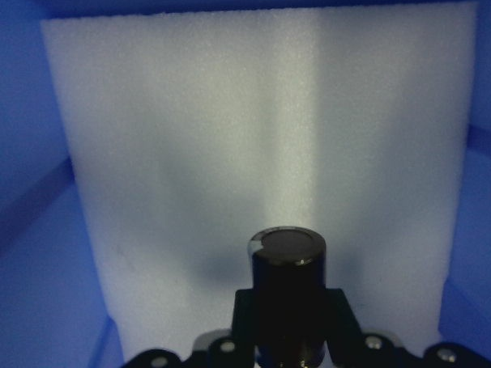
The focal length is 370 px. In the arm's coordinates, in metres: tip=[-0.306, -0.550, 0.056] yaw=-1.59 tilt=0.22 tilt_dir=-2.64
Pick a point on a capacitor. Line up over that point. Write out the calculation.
Capacitor: at (287, 275)
Where the gripper would land: (289, 312)
Gap right in the picture ≈ -0.004 m
Gap up in the picture ≈ 0.027 m
Picture right, in the arm's axes = (cos(yaw), sin(yaw)) = (cos(-1.59), sin(-1.59)) = (-0.019, -1.000)
Picture up, in the arm's axes = (-sin(yaw), cos(yaw)) = (1.000, -0.019)
Move = gap right * picture right + gap up * picture up = -0.004 * (-0.019, -1.000) + 0.027 * (1.000, -0.019) = (0.027, 0.003) m
New position = tip + move = (-0.306, -0.550) + (0.027, 0.003) = (-0.279, -0.547) m
Distance to move = sqrt(0.027^2 + 0.003^2) = 0.027 m
Lined up already (within 0.02 m)? 0.027 >= 0.02, so no
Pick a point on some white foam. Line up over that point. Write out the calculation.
White foam: at (244, 116)
Where the gripper would land: (289, 312)
Gap right in the picture ≈ -0.013 m
Gap up in the picture ≈ 0.078 m
Picture right, in the arm's axes = (cos(yaw), sin(yaw)) = (cos(-1.59), sin(-1.59)) = (-0.019, -1.000)
Picture up, in the arm's axes = (-sin(yaw), cos(yaw)) = (1.000, -0.019)
Move = gap right * picture right + gap up * picture up = -0.013 * (-0.019, -1.000) + 0.078 * (1.000, -0.019) = (0.078, 0.012) m
New position = tip + move = (-0.306, -0.550) + (0.078, 0.012) = (-0.228, -0.538) m
Distance to move = sqrt(0.078^2 + 0.012^2) = 0.079 m
Lined up already (within 0.02 m)? 0.079 >= 0.02, so no
